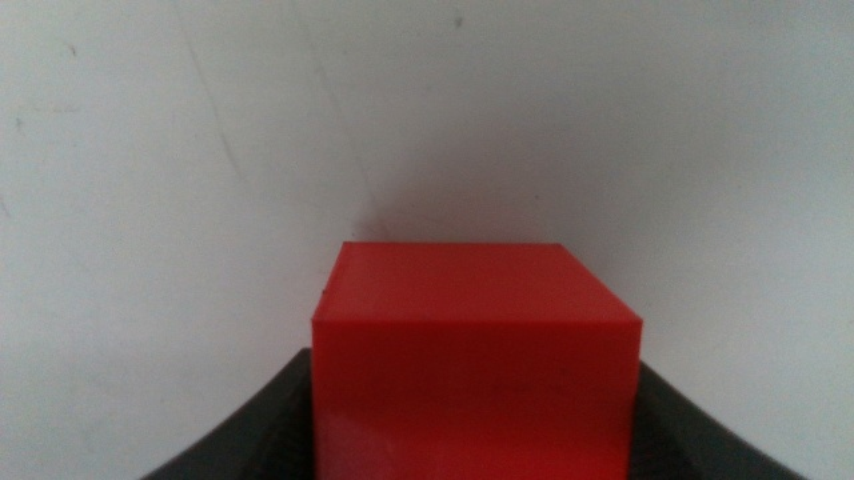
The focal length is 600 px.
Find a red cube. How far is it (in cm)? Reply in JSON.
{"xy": [475, 362], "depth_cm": 9.2}
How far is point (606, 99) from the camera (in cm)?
13.7
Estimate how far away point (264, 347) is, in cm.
14.3
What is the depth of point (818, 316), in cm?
15.2
